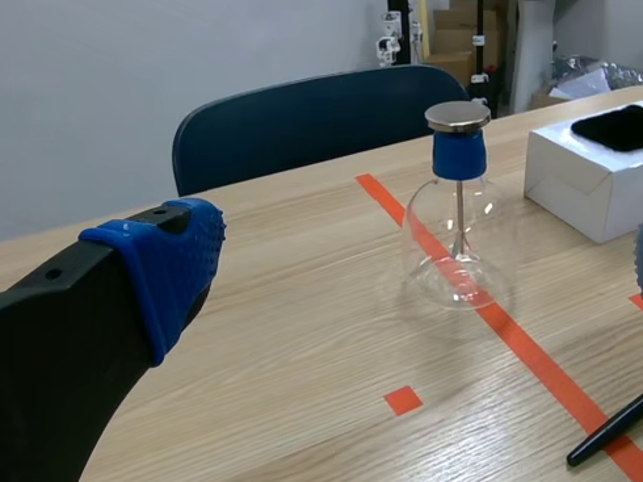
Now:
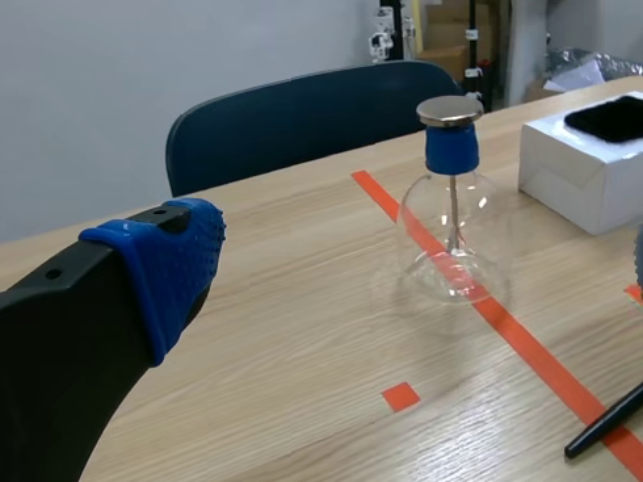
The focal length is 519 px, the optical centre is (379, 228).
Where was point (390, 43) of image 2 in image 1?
[397, 48]
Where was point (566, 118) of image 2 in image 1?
[572, 126]
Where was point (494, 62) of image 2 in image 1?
[500, 68]
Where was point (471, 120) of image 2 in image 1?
[479, 126]
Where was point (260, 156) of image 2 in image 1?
[266, 157]
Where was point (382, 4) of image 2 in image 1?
[390, 8]
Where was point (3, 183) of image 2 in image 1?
[9, 178]
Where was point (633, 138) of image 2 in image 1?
[640, 147]
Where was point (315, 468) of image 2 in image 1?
[317, 470]
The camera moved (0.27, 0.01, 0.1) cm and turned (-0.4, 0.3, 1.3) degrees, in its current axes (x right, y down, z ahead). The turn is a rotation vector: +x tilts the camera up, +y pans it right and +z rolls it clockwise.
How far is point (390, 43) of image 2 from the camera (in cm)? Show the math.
In image 1: (397, 48)
Lens distortion: small
Corrected for the turn = (397, 48) rotated by (0.4, -0.3, -1.3) degrees = (390, 44)
Parallax in y = 44 - 43 = 1 px, too small to triangulate
Depth by eye ≈ 186.7 cm
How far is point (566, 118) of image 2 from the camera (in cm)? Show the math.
In image 1: (572, 126)
Lens distortion: small
Corrected for the turn = (572, 126) rotated by (0.4, -0.3, -1.3) degrees = (567, 118)
Parallax in x = 567 - 566 = 1 px, too small to triangulate
Depth by eye ≈ 51.0 cm
